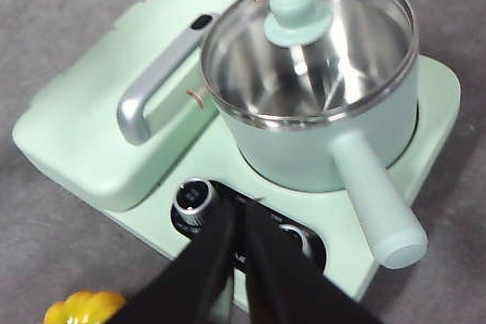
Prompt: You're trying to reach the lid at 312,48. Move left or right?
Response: right

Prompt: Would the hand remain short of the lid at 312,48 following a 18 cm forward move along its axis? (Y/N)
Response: Y.

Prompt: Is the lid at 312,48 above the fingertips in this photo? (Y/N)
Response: Y.

